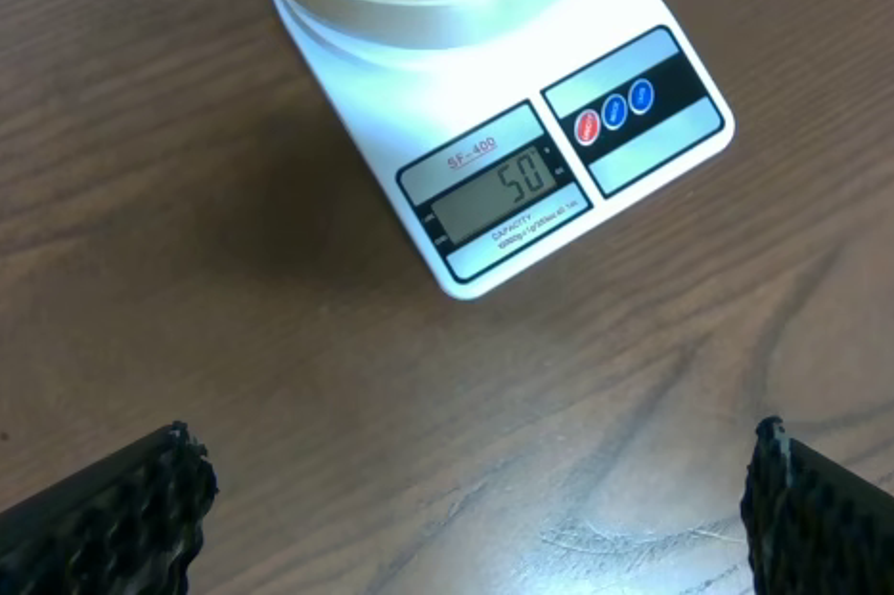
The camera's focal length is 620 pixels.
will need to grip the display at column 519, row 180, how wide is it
Around 20 mm, I'd say.

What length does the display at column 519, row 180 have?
That's around 52 mm.

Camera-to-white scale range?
Around 271 mm.

